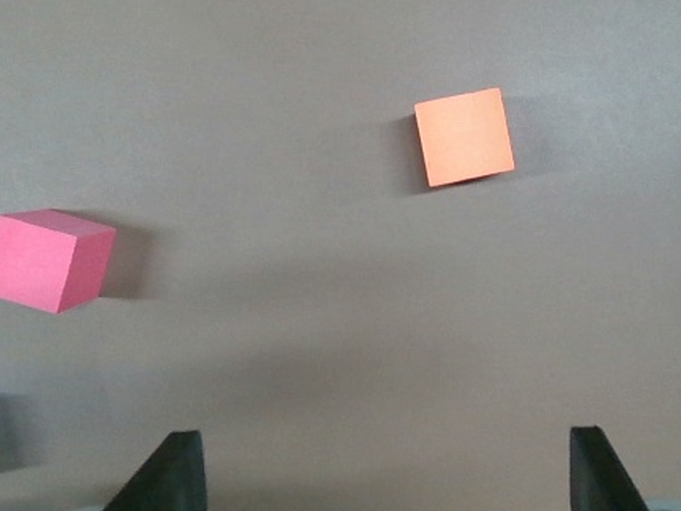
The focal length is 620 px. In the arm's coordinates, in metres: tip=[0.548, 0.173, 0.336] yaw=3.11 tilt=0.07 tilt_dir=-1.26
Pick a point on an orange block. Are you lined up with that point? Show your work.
Orange block: pixel (464, 134)
Spot straight below the gripper: (424, 264)
Error right in the picture ≈ 0.032 m
Error up in the picture ≈ 0.099 m
Picture right, in the arm's axes = (cos(yaw), sin(yaw)) = (cos(3.11), sin(3.11)) = (-1.000, 0.032)
Picture up, in the arm's axes = (-sin(yaw), cos(yaw)) = (-0.032, -1.000)
Move = error right × picture right + error up × picture up = 0.032 × (-1.000, 0.032) + 0.099 × (-0.032, -1.000) = (-0.035, -0.098) m
Target = tip + move = (0.548, 0.173) + (-0.035, -0.098) = (0.513, 0.075) m
Distance to move = √((-0.035)² + (-0.098)²) = 0.104 m
Lined up (within 0.02 m)? 0.104 ≥ 0.02, so no
